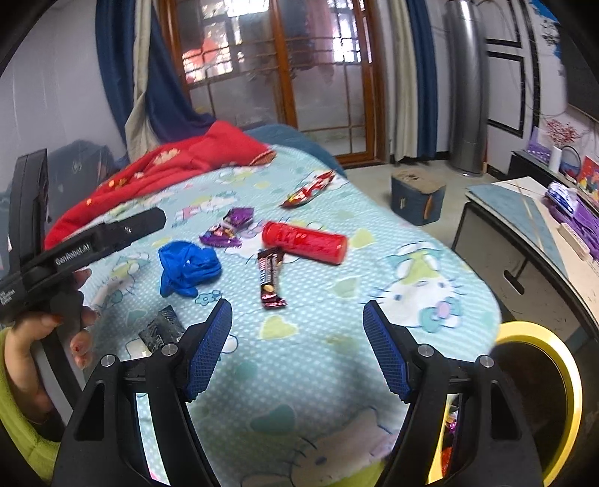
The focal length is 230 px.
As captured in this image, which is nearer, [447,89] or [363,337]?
[363,337]

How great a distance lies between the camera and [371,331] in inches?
4.06

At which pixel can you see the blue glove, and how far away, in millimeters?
(187, 267), 223 millimeters

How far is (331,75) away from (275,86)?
0.492m

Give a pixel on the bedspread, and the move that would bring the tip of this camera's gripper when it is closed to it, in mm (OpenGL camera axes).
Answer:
[306, 360], offset (5, -46, -23)

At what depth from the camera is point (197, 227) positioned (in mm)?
334

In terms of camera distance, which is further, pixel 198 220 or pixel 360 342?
pixel 198 220

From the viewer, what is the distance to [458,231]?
2.313ft

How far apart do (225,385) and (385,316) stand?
12.5 cm

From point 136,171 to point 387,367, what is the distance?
0.769 metres

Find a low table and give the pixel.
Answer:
(543, 233)

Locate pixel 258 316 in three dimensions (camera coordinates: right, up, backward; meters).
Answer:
(-0.035, -0.063, -0.197)

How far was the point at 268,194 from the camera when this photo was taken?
1.282 feet

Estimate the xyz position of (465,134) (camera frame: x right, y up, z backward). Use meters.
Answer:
(1.521, 1.015, -1.487)

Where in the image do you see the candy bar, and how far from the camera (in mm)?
(270, 277), 216 mm

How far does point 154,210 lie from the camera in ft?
0.493

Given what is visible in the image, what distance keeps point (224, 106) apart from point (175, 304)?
1.782 m

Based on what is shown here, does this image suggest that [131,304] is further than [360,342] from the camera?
Yes

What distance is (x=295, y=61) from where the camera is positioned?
4.585ft

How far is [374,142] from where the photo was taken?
1937 millimetres

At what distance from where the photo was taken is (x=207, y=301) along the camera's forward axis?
0.710 feet

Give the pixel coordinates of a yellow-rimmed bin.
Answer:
(538, 396)
